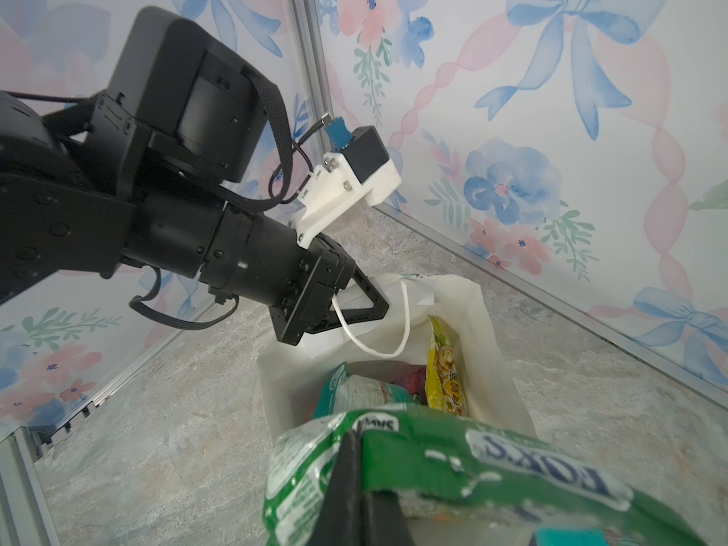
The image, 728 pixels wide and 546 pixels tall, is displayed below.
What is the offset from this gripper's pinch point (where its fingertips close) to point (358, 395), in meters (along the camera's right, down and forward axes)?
(-0.004, 0.070, 0.227)

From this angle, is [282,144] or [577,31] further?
[577,31]

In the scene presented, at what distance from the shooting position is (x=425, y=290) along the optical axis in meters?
0.291

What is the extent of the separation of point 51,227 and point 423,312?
277 millimetres

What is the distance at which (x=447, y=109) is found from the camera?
1.564ft

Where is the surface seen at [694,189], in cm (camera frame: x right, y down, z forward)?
(36.3, -8.6, 34.1)

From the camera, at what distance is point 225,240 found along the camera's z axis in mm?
188

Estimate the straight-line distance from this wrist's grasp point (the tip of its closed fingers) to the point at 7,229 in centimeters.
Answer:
14.9

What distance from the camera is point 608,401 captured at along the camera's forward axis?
1.442ft

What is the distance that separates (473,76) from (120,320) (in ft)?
2.221

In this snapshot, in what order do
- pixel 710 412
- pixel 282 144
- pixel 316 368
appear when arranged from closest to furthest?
1. pixel 282 144
2. pixel 316 368
3. pixel 710 412

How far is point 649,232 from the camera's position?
15.54 inches

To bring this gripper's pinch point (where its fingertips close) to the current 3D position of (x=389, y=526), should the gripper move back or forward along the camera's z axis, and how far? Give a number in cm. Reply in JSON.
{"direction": "back", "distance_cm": 3.6}

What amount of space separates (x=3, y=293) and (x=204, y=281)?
0.084m

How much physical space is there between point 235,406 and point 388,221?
0.438 m

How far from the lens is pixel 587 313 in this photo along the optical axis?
529mm

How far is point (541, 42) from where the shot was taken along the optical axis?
352 mm

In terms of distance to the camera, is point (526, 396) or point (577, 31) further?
point (526, 396)

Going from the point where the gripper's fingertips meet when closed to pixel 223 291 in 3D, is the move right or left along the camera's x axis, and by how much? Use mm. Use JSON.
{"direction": "left", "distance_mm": 93}

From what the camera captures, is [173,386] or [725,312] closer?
[725,312]

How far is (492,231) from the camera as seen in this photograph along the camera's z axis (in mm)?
562

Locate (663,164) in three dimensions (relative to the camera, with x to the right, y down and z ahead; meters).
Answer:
(0.335, -0.113, 0.346)

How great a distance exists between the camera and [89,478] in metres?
0.444

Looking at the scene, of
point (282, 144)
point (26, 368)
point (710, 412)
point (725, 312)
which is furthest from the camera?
point (26, 368)

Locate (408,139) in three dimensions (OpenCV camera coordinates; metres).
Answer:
(0.080, -0.230, 0.566)

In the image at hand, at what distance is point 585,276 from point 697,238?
5.52 inches

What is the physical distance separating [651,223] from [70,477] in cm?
86.8
